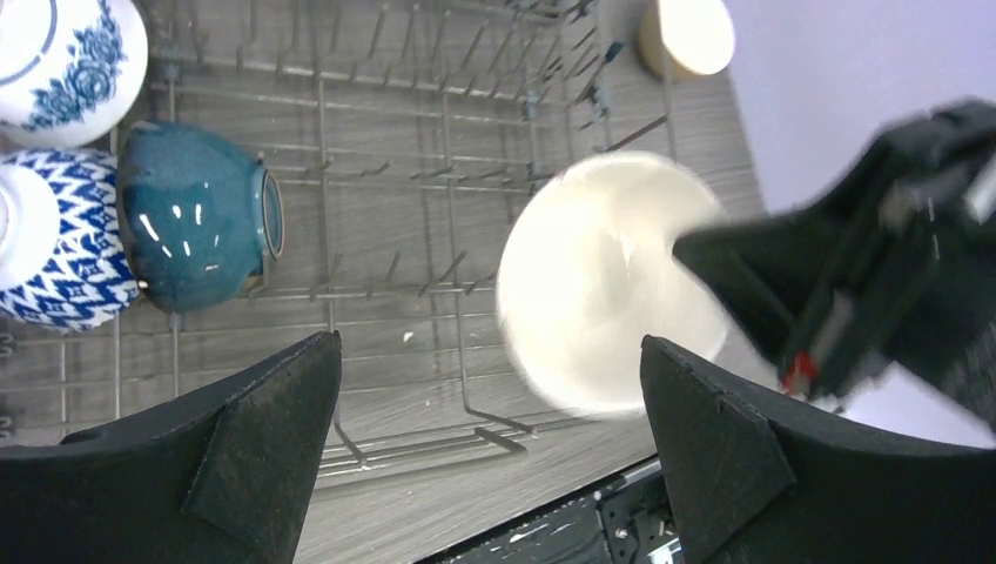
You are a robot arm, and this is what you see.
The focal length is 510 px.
Input: Estimate the straight-line distance from the gripper tips to the patterned bowl @ [67, 281].
Output: 267 mm
Input: What's the remaining forward stroke to the dark teal bowl @ [199, 193]?
Output: 142 mm
Input: Could you work out how far sideways the hand must move to line up with the rack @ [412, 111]?
Output: 79 mm to the left
